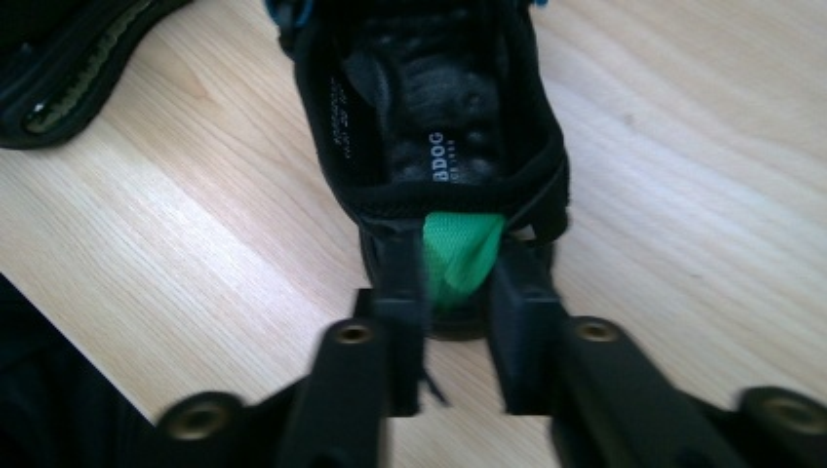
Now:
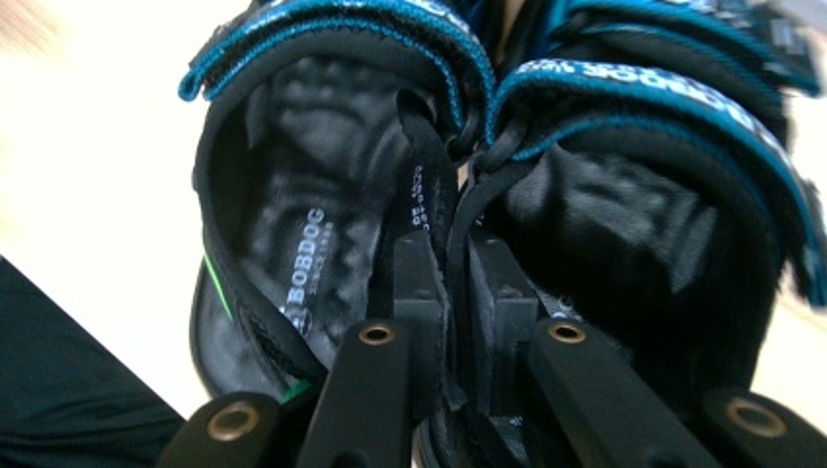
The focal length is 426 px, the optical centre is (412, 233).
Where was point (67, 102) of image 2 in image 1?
out of view
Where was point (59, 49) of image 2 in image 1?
out of view
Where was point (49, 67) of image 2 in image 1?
out of view
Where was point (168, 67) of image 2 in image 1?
out of view
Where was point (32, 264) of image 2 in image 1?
out of view
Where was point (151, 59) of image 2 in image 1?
out of view
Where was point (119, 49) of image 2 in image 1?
out of view
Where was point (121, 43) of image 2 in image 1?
out of view
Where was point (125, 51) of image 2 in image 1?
out of view
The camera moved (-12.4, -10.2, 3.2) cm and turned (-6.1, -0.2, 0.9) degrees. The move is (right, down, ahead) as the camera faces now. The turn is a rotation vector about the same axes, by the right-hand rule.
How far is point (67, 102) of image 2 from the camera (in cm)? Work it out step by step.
Match in image 1: out of view, so can't triangulate
Depth ≈ 18.7 cm
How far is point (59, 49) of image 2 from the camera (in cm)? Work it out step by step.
Match in image 1: out of view, so can't triangulate
Depth ≈ 18.8 cm
